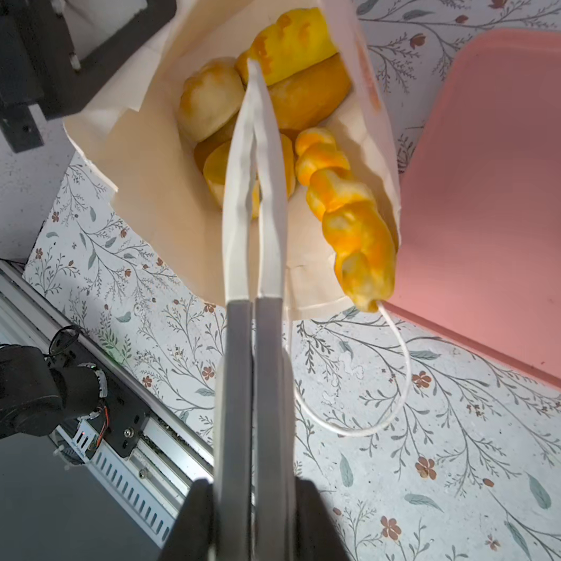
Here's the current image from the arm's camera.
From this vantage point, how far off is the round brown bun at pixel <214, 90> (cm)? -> Roughly 24 centimeters
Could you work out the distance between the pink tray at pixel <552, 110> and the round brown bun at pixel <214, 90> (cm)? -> Roughly 30 centimeters
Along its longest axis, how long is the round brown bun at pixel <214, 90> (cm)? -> Roughly 5 centimeters
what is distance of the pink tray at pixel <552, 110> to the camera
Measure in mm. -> Roughly 313 millimeters
